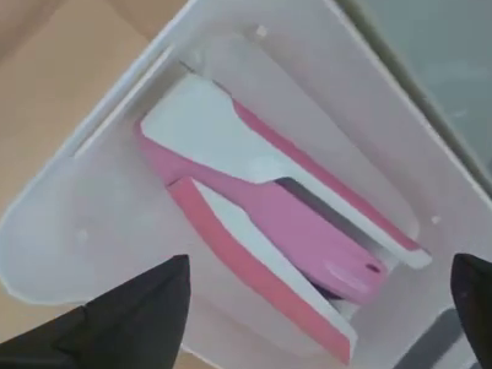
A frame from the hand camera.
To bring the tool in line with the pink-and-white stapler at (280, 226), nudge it left.
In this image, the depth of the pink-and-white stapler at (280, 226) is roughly 19.2 centimeters.
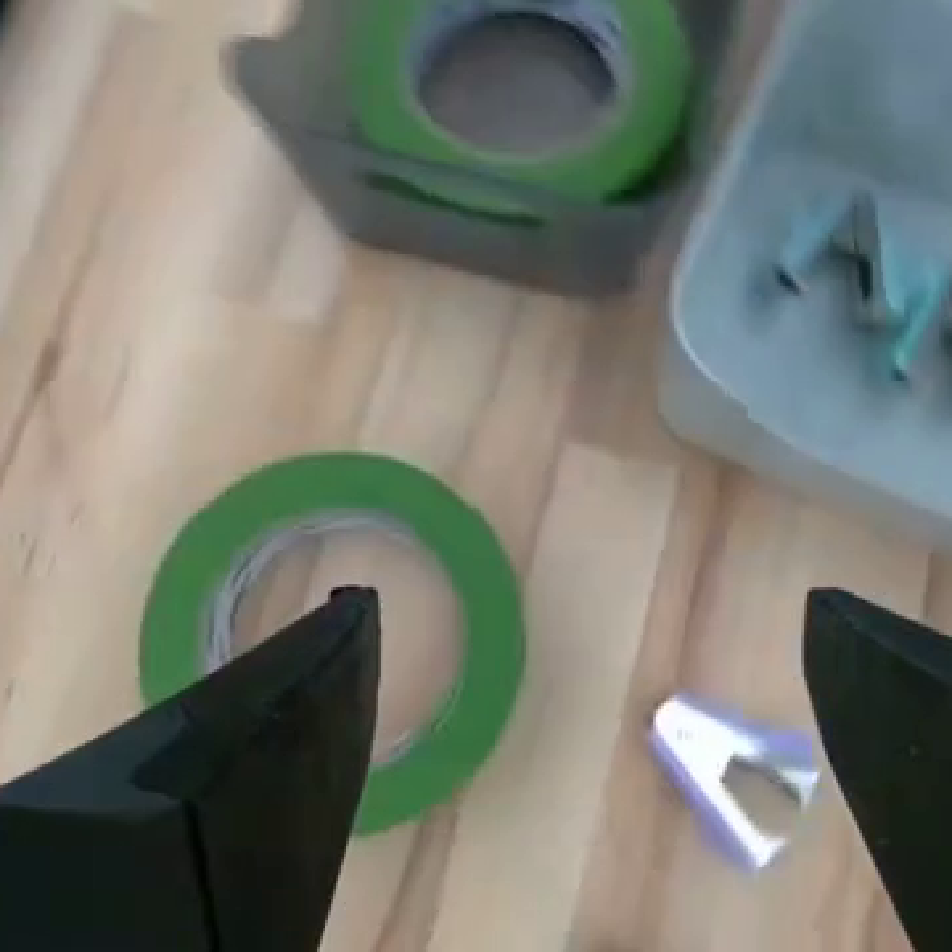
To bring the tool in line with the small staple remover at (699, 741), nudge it right.
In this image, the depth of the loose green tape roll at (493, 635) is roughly 26.0 centimeters.
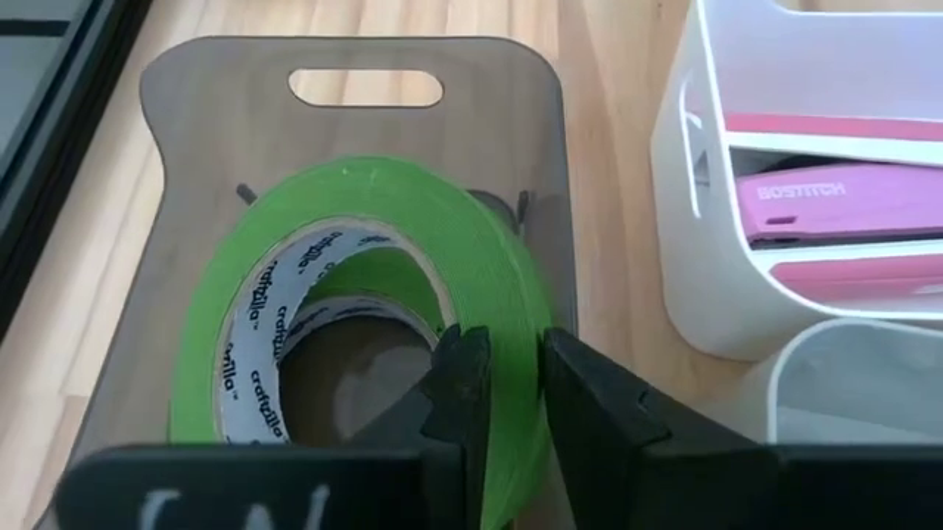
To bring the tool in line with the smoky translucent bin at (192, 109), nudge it left.
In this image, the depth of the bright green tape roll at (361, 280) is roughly 15.6 centimeters.
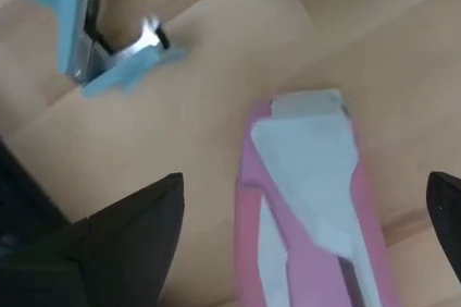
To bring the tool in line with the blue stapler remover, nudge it left.
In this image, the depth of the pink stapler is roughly 12.9 centimeters.
